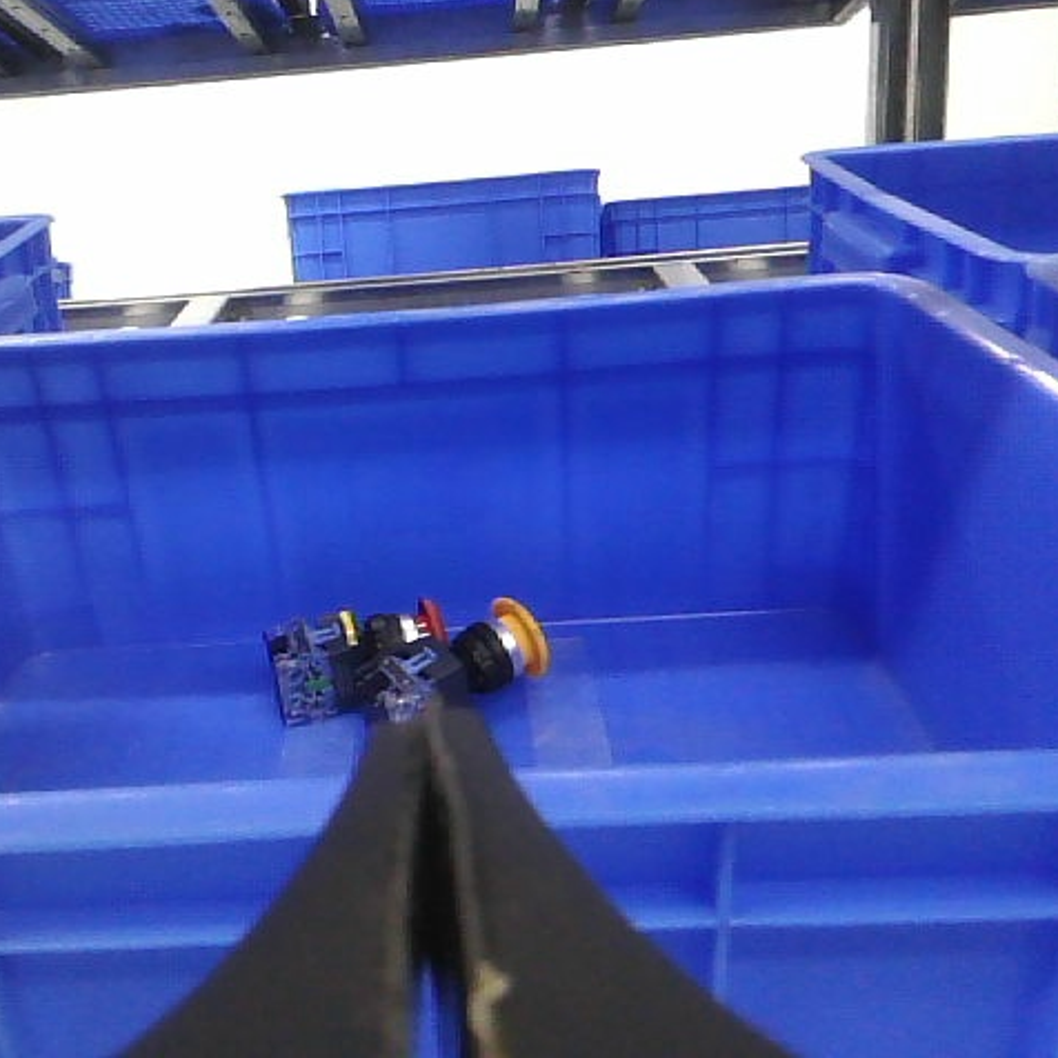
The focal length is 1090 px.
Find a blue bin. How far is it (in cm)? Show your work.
Pixel: (530, 218)
Endpoints: (293, 238), (598, 213)
Apparent span = sqrt((598 - 293)^2 + (238 - 213)^2) = 306 px
Actual span: about 42.6 cm
Distance = focal length * actual span / apparent span = 1090 * 42.6 / 306 = 151.7 cm
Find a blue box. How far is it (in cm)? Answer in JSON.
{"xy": [736, 218], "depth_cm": 186.3}
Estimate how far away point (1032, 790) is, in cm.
18.2
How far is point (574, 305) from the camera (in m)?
0.471
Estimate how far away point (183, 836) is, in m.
0.192
